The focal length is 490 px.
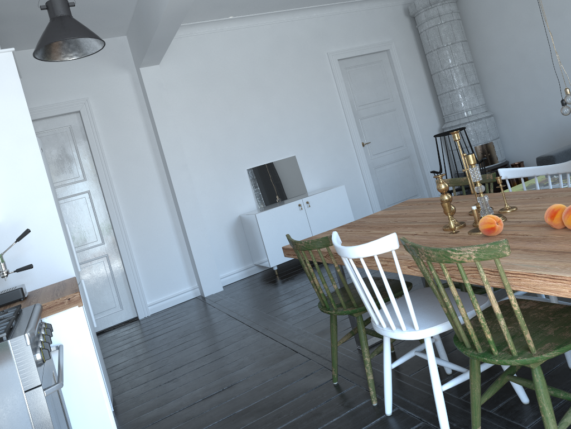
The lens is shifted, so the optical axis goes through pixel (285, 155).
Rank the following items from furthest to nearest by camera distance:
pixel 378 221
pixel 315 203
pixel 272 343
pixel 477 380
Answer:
pixel 315 203 → pixel 272 343 → pixel 378 221 → pixel 477 380

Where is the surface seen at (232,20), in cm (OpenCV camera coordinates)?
(-66, -169, 618)

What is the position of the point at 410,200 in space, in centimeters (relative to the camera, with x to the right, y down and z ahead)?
(85, 30, 334)

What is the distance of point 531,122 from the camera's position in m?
6.64

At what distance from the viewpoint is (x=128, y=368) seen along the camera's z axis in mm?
3819

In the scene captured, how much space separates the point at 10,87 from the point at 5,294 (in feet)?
4.16

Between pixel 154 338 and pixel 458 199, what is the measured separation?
3.03 metres

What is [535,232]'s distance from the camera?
1.78 meters

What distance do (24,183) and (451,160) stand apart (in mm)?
6023

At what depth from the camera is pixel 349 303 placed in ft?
7.99

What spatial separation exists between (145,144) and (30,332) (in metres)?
4.04

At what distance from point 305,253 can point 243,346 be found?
4.30 feet

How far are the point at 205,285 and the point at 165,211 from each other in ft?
3.10

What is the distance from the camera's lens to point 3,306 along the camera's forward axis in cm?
263

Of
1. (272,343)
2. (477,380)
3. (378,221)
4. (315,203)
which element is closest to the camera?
(477,380)

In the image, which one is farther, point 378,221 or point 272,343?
point 272,343

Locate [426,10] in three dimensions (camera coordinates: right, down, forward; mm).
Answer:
(2004, -2068, 6989)

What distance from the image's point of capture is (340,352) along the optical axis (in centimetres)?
297

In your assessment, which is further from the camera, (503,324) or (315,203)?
(315,203)

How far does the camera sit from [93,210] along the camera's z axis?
533cm

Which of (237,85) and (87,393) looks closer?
(87,393)

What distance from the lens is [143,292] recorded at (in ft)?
17.6

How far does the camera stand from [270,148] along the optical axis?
6223 millimetres
